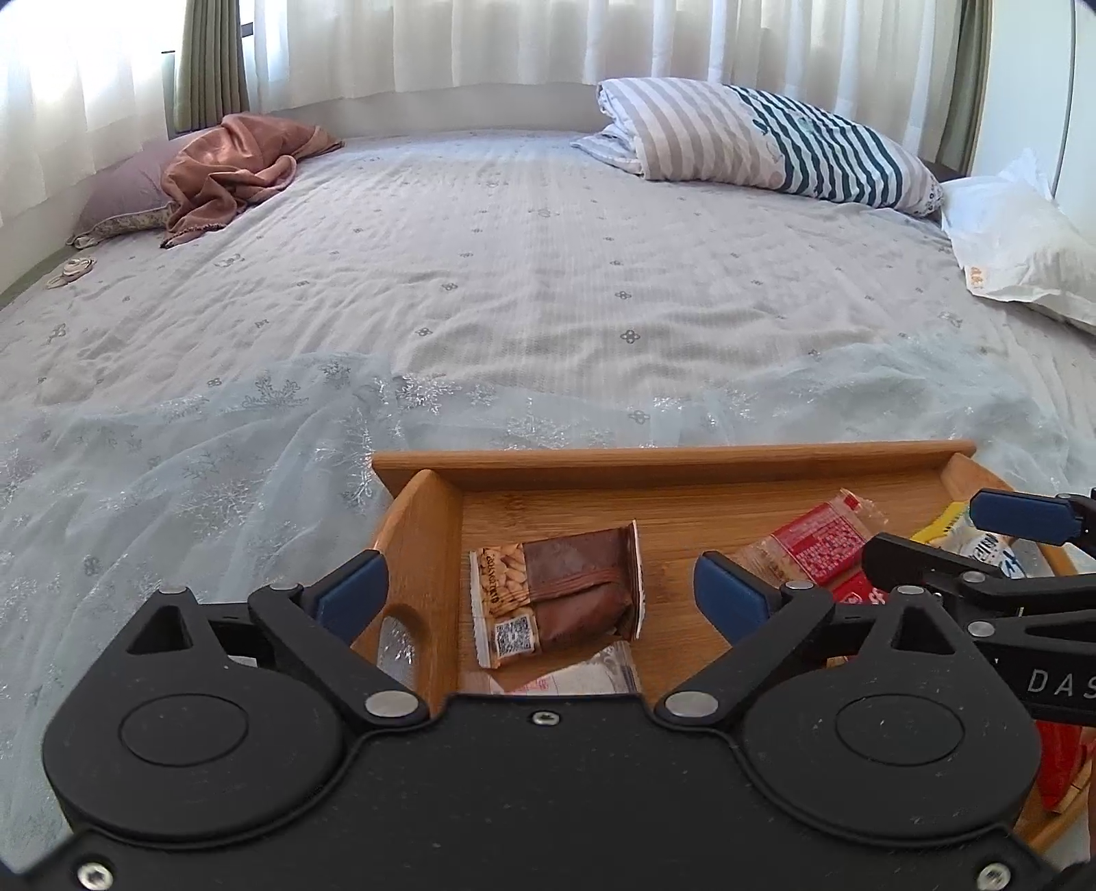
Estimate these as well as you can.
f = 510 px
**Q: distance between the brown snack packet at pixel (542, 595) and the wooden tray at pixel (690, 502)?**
9.3 cm

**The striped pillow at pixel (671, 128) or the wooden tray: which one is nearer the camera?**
the wooden tray

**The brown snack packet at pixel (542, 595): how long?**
6.6 cm

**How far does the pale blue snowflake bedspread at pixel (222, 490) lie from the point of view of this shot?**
22.2 cm

